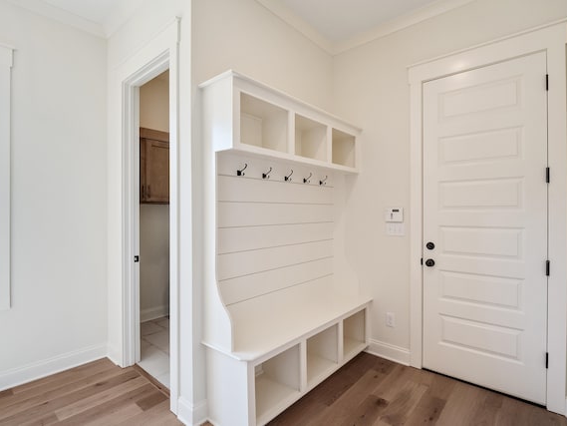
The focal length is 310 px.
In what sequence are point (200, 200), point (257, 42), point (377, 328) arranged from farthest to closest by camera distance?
point (377, 328)
point (257, 42)
point (200, 200)

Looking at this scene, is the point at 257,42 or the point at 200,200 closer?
the point at 200,200

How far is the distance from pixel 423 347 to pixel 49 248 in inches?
122

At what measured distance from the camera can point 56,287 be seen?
2.47 metres

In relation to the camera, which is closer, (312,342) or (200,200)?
(200,200)

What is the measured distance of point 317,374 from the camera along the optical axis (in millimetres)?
2211

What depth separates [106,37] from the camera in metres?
2.71

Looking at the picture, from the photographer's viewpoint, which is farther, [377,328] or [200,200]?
[377,328]

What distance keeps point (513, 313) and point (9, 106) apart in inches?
153

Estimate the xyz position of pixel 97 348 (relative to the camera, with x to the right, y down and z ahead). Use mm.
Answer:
(-1625, 1182, 2688)

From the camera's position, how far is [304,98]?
270 cm

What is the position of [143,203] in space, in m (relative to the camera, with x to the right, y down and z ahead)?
(-1.51, -0.11, 3.33)

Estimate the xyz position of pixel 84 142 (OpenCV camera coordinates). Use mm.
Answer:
(-1692, -601, 2618)

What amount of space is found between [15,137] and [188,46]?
154 centimetres

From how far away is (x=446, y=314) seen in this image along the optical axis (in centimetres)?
236

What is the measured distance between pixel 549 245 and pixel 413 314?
1052mm

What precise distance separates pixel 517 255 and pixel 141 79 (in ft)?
10.0

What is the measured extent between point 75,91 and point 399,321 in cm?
334

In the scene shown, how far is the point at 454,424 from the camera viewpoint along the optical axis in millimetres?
1843

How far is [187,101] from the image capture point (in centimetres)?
188

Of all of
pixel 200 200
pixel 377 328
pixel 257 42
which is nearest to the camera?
pixel 200 200

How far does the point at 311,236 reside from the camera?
2.69 meters

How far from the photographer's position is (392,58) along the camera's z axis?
2642 mm
